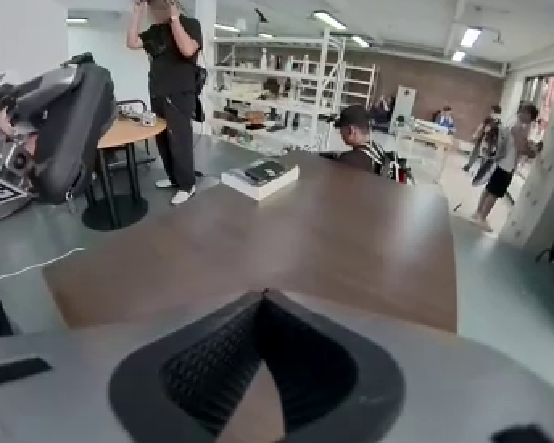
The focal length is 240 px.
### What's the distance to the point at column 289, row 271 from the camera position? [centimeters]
Around 57.6 cm

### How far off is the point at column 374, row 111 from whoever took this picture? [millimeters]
Around 6164 mm

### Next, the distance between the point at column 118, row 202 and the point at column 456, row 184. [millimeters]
Around 5177 mm

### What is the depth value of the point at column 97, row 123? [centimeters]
Around 19.3 cm

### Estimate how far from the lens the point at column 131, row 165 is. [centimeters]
Around 184.6 cm

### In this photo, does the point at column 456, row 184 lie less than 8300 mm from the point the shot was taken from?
Yes

